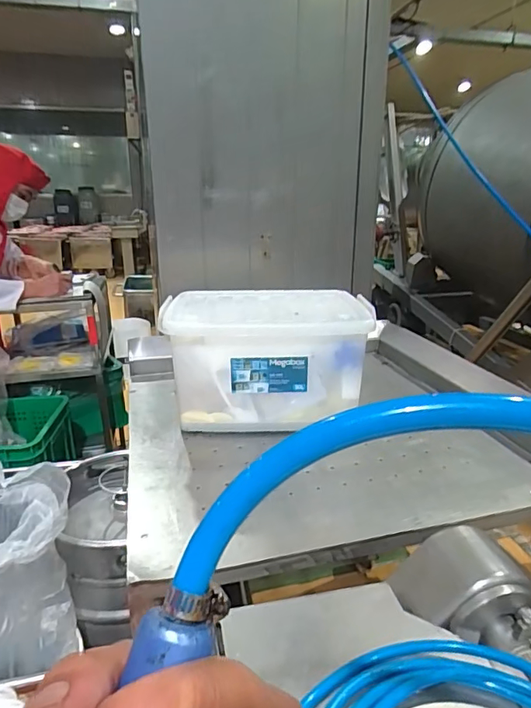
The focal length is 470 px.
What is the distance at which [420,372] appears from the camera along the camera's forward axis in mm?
1301

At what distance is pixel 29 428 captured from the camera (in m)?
1.547

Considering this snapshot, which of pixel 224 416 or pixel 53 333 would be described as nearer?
pixel 224 416

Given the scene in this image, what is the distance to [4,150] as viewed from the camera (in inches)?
57.57

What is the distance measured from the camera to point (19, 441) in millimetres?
1397

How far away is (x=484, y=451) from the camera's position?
0.976 m

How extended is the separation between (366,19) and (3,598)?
162.8 centimetres

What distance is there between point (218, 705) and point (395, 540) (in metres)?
0.677

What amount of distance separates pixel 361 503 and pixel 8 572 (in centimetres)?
61.5

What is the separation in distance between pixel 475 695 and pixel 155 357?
105.2cm

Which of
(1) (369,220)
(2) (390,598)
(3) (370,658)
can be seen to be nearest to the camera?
(3) (370,658)

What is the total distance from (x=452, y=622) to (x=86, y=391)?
1.394 meters

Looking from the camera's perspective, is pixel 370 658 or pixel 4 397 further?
pixel 4 397

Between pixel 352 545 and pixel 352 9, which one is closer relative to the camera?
pixel 352 545

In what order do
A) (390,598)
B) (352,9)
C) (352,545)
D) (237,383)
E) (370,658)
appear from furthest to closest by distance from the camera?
(352,9), (237,383), (352,545), (390,598), (370,658)

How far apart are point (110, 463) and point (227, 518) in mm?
1206

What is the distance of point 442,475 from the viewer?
897 mm

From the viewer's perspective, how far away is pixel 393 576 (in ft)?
2.107

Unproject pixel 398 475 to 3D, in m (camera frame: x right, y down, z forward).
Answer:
(0.255, 0.232, 0.902)

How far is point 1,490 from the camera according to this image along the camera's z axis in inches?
36.15

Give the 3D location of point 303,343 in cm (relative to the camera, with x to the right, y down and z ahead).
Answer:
(7.5, -2.1, 93.9)

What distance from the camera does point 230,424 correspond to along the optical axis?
1012 mm

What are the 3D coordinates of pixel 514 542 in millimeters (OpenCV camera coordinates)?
(681, 515, 1289)
